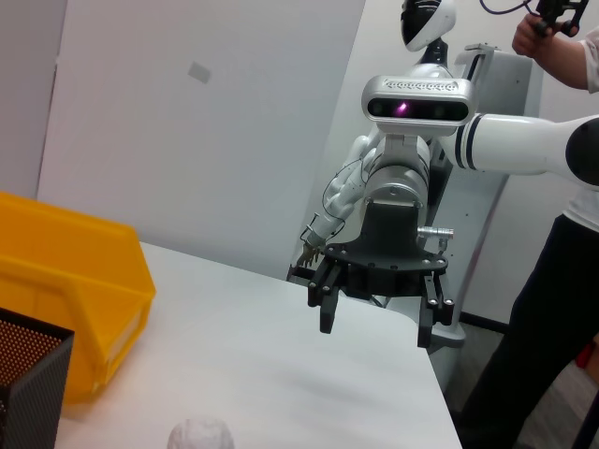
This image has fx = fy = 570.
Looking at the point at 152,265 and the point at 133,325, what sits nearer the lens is the point at 133,325.
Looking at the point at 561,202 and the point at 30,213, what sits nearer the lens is the point at 30,213.
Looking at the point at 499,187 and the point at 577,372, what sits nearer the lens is the point at 499,187.
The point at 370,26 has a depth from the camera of 2.45 m.
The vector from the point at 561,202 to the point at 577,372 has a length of 0.83 m.
